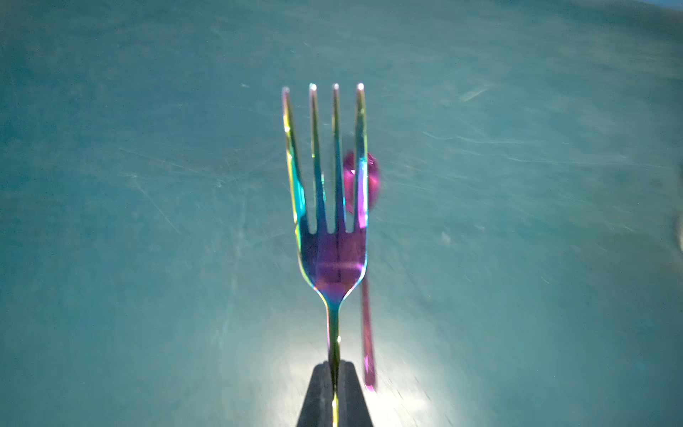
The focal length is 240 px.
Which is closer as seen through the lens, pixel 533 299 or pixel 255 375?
pixel 255 375

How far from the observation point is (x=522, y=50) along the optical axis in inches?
9.74

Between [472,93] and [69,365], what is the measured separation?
17.17 inches

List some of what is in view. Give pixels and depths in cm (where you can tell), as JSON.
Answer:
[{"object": "fork", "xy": [333, 254]}, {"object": "spoon", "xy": [374, 180], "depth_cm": 22.9}]

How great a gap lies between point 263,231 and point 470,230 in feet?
0.667

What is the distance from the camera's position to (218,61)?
0.215 m

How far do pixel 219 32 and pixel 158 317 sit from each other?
244mm

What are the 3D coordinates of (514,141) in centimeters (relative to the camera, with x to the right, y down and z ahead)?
(18.2, -7.5, 24.6)

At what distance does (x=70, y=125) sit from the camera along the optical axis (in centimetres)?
20.3

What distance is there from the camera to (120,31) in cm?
20.7

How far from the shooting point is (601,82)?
0.842ft

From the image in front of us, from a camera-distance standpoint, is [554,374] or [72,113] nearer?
[72,113]

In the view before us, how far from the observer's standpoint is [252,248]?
0.217 metres

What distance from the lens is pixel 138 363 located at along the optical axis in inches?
8.16

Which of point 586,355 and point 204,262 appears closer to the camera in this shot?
point 204,262

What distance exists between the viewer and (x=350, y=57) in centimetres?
22.8

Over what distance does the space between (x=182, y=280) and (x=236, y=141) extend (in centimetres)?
12.5

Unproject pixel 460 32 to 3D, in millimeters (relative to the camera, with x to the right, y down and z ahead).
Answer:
(123, -177, 241)
